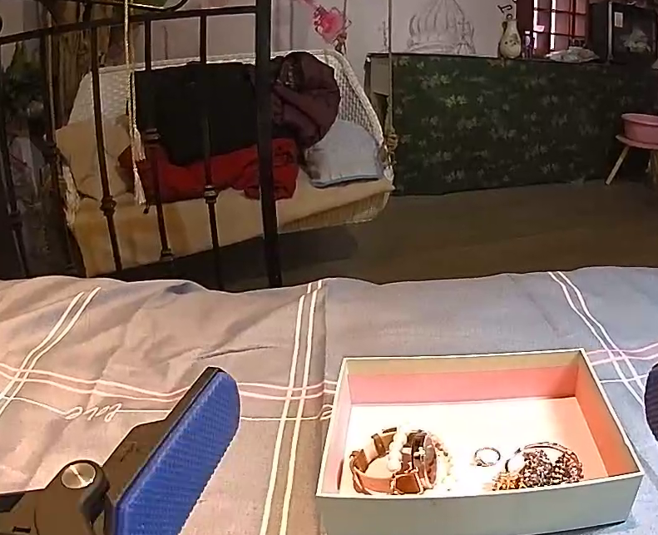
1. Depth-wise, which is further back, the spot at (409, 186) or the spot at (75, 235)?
The spot at (409, 186) is farther.
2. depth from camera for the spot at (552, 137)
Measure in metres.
2.67 m, roughly.
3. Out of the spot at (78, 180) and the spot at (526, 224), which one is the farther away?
the spot at (526, 224)
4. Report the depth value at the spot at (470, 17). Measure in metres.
The camera is 2.75 m from the spot at (470, 17).
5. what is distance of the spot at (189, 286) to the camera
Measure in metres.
It's roughly 0.69 m from the lens.
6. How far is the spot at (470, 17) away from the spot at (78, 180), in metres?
2.40 m or so.
